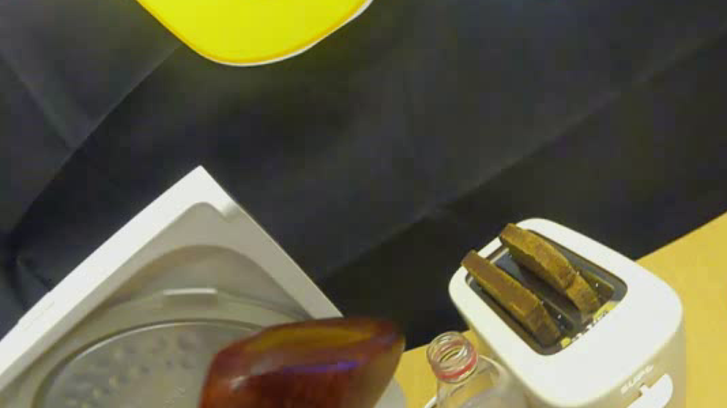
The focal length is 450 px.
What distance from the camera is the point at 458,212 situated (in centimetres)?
52.5

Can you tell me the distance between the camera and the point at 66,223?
55.9 cm

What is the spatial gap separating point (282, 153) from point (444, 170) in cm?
19.2

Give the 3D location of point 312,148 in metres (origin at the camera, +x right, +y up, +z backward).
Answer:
(-0.058, 0.074, -0.512)

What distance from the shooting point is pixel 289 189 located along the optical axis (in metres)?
0.531

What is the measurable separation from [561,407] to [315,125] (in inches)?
16.02

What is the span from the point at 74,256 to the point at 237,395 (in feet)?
2.202

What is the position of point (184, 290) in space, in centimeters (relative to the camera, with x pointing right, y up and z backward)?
(-7.4, -4.0, -16.7)

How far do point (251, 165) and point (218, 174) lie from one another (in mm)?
46

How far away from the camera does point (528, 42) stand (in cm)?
44.6

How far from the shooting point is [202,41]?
462 millimetres

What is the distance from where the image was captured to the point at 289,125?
504 mm

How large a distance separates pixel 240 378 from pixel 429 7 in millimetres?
486

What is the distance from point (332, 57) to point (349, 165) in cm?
14.3

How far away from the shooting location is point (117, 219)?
567mm

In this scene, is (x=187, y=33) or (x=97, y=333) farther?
(x=187, y=33)

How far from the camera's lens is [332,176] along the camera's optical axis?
522mm

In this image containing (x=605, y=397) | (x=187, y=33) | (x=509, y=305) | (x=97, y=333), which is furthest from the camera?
(x=187, y=33)

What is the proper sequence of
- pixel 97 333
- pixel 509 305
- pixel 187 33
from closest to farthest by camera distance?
1. pixel 97 333
2. pixel 509 305
3. pixel 187 33

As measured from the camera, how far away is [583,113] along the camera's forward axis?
0.467m

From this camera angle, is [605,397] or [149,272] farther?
[605,397]

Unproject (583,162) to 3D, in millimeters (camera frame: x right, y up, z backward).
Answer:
(273, 65, -488)

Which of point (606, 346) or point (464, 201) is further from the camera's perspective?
point (464, 201)
